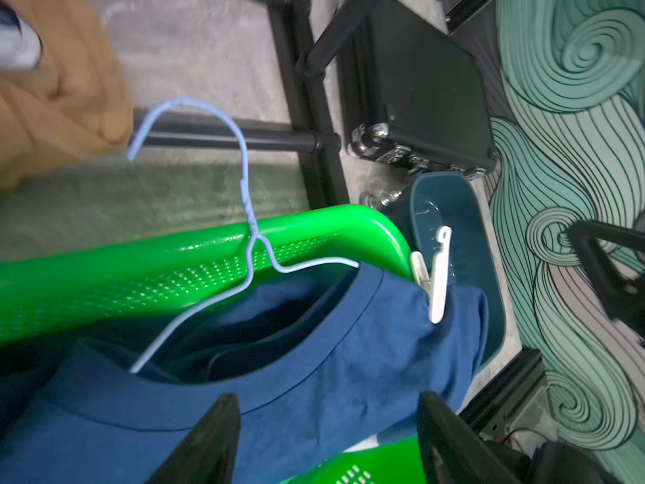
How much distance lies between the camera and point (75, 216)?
8.02 inches

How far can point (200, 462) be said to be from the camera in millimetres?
65

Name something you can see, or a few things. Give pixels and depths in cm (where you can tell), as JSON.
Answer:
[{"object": "pale blue wire hanger", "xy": [248, 201]}, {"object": "white clothespin", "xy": [438, 277], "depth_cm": 22.3}]

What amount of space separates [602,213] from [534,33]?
13.59 inches

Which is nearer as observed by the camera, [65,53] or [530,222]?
[65,53]

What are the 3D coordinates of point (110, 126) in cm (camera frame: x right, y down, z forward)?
(-14.8, -7.6, 19.4)

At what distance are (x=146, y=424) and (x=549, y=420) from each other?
0.72 metres

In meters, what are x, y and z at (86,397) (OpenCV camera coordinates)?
(-0.109, 0.068, 0.127)

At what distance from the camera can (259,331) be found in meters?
0.22

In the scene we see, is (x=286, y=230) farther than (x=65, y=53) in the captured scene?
No

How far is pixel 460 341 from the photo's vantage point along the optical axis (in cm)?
23.2

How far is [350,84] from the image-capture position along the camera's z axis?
347 millimetres

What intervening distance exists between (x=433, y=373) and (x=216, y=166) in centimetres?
26.2

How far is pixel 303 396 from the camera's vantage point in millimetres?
188

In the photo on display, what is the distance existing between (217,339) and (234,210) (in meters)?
0.12

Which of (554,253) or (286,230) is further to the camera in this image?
(554,253)

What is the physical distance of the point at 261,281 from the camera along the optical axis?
239 mm

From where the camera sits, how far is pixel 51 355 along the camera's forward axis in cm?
15.7
